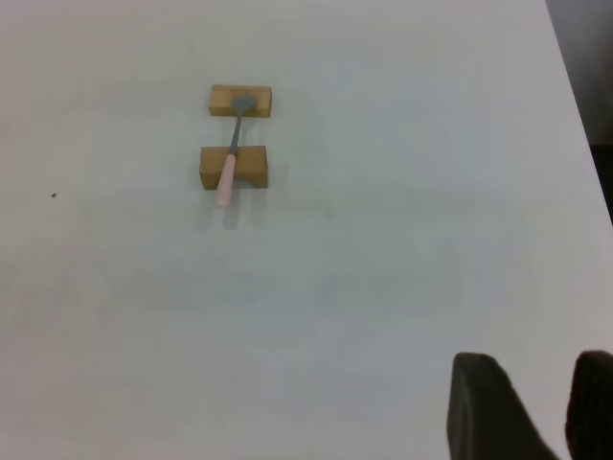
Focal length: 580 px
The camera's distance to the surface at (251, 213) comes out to 21.2 inches.
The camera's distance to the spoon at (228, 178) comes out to 20.3 inches.
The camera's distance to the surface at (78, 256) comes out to 20.2 inches.
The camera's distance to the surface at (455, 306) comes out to 19.4 inches.
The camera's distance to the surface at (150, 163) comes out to 22.2 inches.
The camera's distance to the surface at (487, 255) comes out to 20.4 inches.
